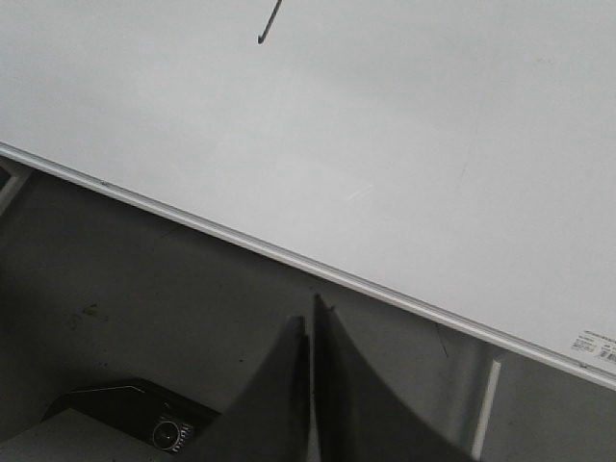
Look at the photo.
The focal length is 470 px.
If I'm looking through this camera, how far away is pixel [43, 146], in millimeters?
About 536 mm from the camera.
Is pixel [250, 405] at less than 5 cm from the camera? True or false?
false
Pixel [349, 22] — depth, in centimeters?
The camera is 36 cm from pixel [349, 22].
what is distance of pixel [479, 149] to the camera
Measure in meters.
It's about 0.38 m away.
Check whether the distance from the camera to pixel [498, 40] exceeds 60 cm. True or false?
false
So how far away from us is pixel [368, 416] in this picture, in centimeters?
It's 7 cm away.
